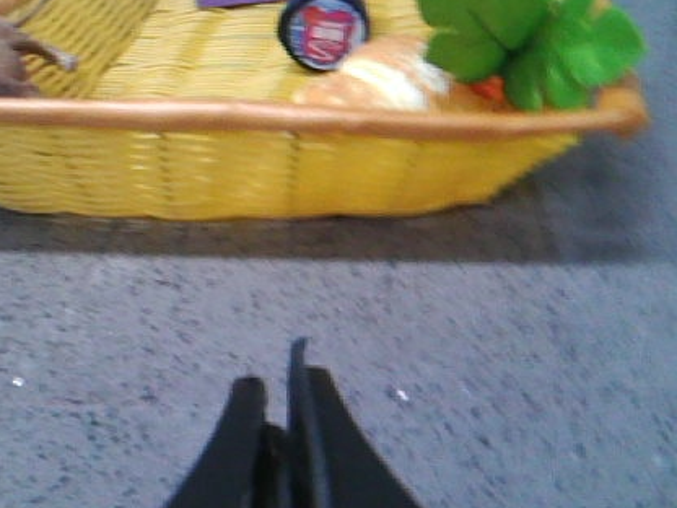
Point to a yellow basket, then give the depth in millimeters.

(209, 162), 274 millimetres

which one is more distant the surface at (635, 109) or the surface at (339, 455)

The surface at (635, 109)

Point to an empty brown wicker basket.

Not in view

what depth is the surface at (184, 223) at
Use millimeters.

320 millimetres

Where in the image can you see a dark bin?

Not in view

